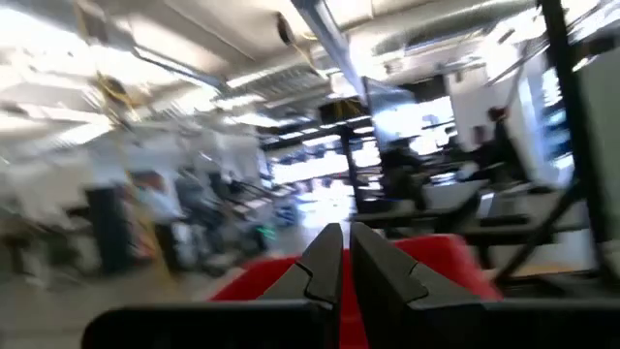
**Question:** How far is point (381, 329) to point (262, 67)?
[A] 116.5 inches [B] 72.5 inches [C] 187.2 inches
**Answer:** [C] 187.2 inches

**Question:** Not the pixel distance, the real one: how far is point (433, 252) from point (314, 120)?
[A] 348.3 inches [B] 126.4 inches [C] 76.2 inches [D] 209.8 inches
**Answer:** [D] 209.8 inches

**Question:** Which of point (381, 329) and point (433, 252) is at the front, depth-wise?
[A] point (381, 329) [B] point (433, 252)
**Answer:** [A] point (381, 329)

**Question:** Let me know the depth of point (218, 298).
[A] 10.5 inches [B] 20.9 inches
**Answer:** [B] 20.9 inches

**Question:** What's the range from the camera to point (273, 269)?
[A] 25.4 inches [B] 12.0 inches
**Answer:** [A] 25.4 inches

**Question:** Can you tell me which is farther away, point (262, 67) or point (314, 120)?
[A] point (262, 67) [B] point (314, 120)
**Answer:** [B] point (314, 120)

